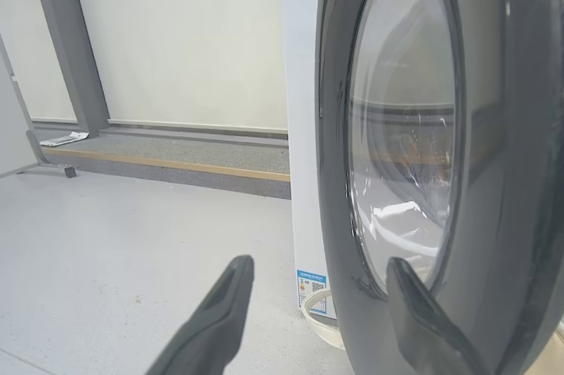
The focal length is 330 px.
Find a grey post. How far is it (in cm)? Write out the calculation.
Position in the image: (74, 62)
Edges: (60, 67), (93, 58)
Size in pixels = √((93 - 60)² + (67 - 58)²) = 34 px
Actual size ≈ 18.1 cm
Distance from the camera = focal length · actual size / size in pixels = 330 · 18.1 / 34 = 175.7 cm
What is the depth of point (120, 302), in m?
0.866
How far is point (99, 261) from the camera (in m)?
1.039
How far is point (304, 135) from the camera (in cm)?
54.8
